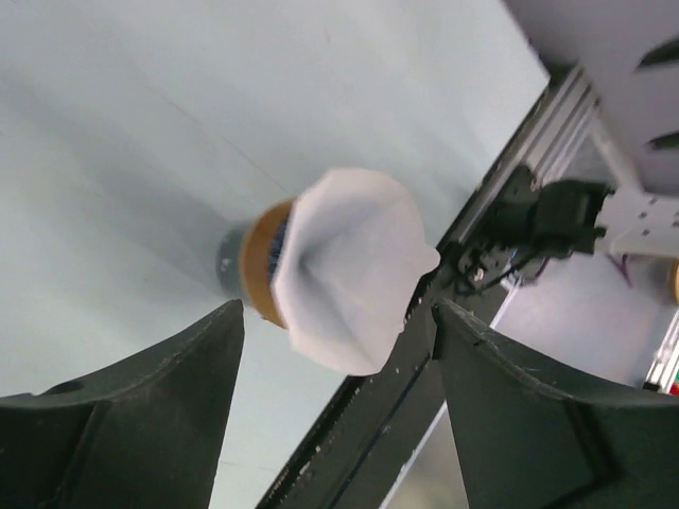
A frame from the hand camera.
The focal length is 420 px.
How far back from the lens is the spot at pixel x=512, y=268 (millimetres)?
571 mm.
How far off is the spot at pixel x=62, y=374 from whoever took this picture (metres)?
0.357 m.
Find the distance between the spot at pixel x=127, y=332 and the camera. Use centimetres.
37.9 cm.
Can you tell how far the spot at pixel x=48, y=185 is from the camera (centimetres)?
35.1 cm.
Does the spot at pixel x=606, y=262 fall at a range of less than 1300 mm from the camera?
Yes.
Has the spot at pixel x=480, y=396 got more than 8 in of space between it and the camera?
No.
